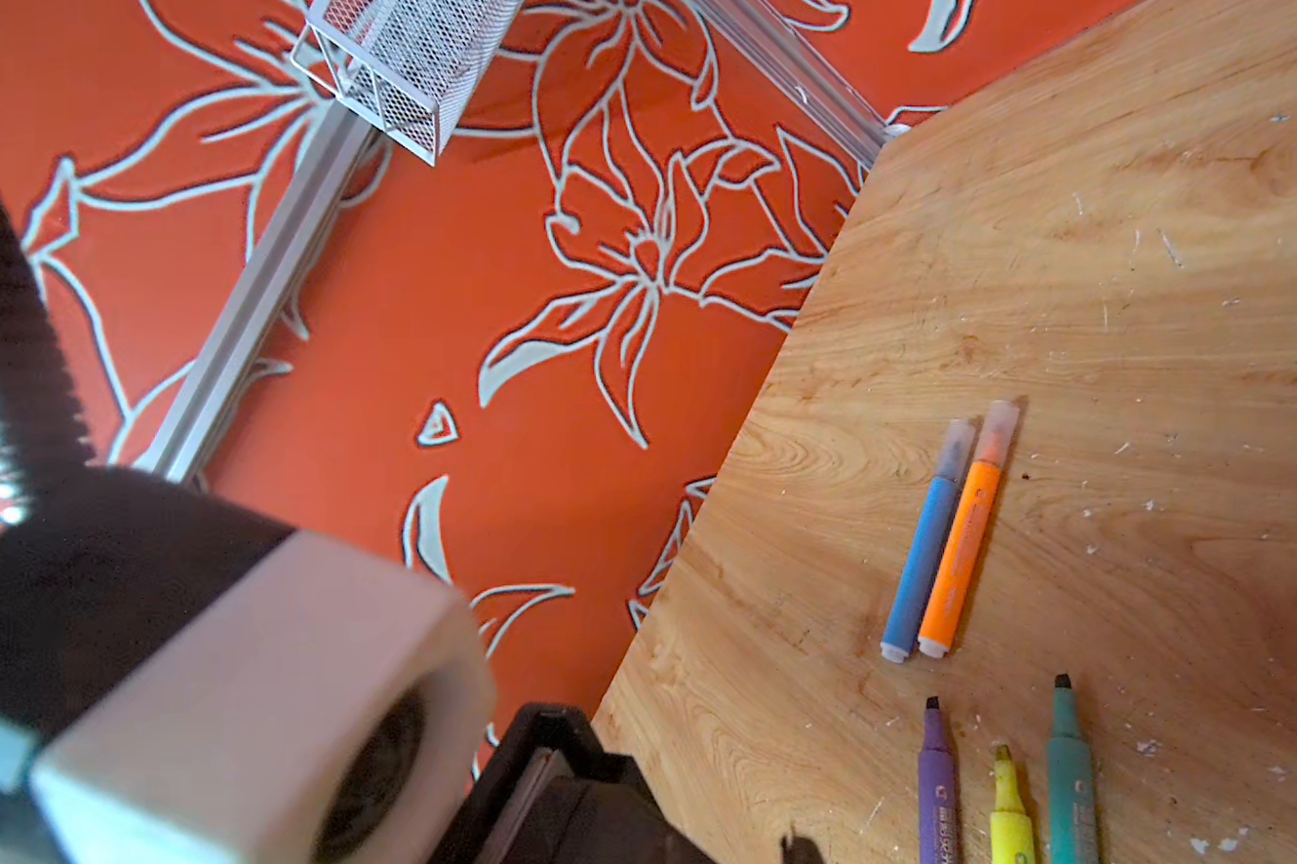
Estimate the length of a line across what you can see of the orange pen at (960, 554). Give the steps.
Physical size ≈ 13.6 cm
Endpoints: (931, 655), (1005, 400)
Size in pixels = √((1005 - 931)² + (655 - 400)²) = 266 px
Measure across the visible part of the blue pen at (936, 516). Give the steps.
Physical size ≈ 13.7 cm
Endpoints: (893, 661), (966, 420)
Size in pixels = √((966 - 893)² + (661 - 420)²) = 252 px
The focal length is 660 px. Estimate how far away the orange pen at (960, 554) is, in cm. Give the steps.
Depth = focal length · physical size / size in pixels = 660 · 13.6 / 266 = 33.7 cm
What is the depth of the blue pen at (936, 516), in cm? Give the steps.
Depth = focal length · physical size / size in pixels = 660 · 13.7 / 252 = 35.9 cm
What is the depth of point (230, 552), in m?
0.067
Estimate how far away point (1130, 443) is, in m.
0.292
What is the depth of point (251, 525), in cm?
7.0
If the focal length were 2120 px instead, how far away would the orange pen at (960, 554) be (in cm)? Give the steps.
Depth = focal length · physical size / size in pixels = 2120 · 13.6 / 266 = 108.4 cm
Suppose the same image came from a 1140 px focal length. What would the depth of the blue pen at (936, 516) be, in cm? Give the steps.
Depth = focal length · physical size / size in pixels = 1140 · 13.7 / 252 = 62.0 cm
